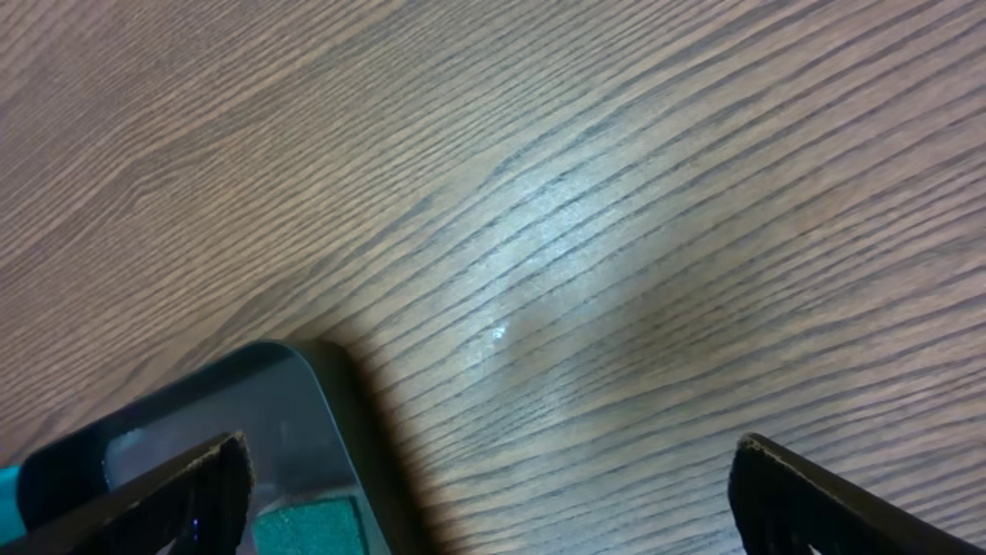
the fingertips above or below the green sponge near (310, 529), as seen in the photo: above
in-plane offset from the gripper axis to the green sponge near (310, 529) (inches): 3.5 left; 5.7 down
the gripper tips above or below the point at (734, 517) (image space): above
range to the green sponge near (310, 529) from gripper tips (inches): 7.7
